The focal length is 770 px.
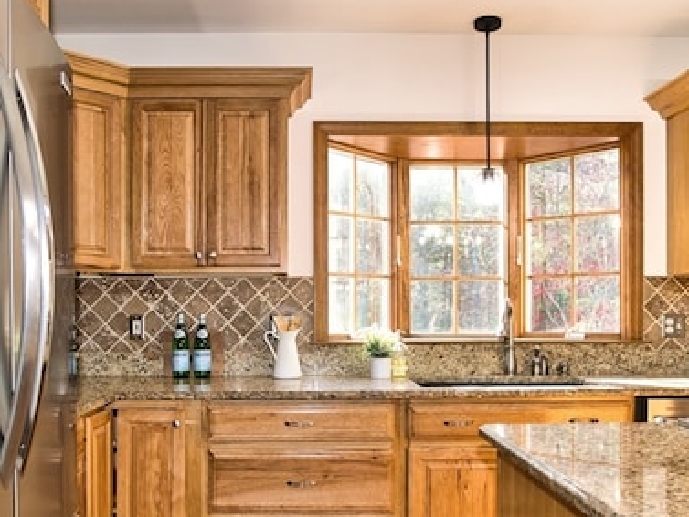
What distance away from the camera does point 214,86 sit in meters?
3.43

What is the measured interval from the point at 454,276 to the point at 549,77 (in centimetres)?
109

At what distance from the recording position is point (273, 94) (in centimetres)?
344

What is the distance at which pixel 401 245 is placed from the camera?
4046 millimetres

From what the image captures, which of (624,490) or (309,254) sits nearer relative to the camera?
(624,490)

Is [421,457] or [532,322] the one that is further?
[532,322]

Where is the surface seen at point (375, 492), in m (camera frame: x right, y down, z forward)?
(0.13, 0.95, 3.08)

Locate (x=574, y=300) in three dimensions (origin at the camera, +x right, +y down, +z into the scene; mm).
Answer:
(1189, 221, 4021)

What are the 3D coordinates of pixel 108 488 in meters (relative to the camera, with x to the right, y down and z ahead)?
(-0.93, 0.91, 2.98)

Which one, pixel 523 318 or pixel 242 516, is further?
pixel 523 318

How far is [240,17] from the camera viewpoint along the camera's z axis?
3.66 meters

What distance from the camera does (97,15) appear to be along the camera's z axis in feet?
11.9

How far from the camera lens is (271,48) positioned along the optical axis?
12.6 ft

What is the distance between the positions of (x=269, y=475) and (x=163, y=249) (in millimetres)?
1098

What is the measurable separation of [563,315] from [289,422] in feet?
5.56

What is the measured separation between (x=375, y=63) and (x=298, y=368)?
5.06ft

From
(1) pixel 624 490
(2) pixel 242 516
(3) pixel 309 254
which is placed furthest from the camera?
(3) pixel 309 254

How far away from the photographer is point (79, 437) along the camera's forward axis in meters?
2.67

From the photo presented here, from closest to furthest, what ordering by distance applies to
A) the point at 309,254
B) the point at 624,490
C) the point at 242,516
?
the point at 624,490 < the point at 242,516 < the point at 309,254

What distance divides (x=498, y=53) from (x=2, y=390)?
129 inches

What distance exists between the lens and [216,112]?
11.3 feet

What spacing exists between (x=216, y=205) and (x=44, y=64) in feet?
6.46

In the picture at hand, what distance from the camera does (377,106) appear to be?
3.86 metres
